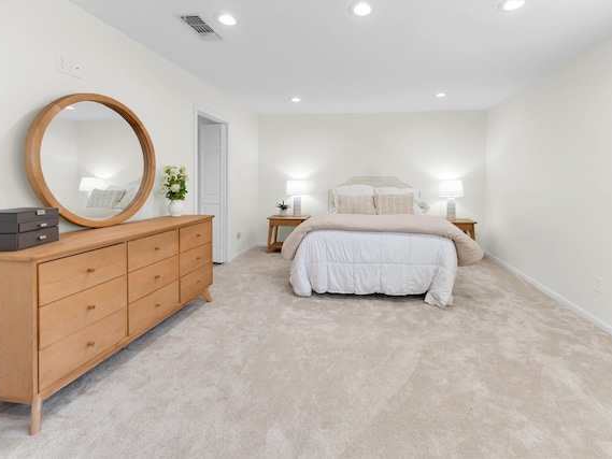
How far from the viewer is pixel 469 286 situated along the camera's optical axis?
12.2 feet

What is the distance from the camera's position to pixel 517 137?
4215mm

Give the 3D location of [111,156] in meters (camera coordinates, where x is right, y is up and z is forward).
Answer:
(-1.41, 0.53, 2.62)

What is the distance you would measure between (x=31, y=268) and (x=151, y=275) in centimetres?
87

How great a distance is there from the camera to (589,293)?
278 centimetres

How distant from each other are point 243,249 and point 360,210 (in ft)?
6.31

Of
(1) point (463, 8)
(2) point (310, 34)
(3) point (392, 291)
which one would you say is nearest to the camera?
(1) point (463, 8)

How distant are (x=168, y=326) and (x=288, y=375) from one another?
120cm

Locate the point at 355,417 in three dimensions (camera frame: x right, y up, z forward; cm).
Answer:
(23, -87, 162)

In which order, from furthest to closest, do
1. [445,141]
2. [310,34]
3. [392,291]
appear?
[445,141], [392,291], [310,34]

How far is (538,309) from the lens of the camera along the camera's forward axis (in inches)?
118

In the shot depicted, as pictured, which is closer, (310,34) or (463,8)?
(463,8)

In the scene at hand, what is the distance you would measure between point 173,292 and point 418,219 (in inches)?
88.0

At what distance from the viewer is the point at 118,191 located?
2.68 meters

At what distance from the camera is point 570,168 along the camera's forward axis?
307cm

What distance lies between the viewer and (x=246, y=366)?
6.90 feet

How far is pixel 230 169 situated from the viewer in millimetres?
4821

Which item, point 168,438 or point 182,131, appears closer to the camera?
point 168,438

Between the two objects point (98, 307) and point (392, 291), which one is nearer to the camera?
point (98, 307)

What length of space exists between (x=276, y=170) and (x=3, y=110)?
4.25 metres

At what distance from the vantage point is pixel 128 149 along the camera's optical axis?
110 inches

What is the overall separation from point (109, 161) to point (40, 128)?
22.3 inches

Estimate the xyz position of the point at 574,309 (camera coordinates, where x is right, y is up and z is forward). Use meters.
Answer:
(2.29, -0.68, 2.93)
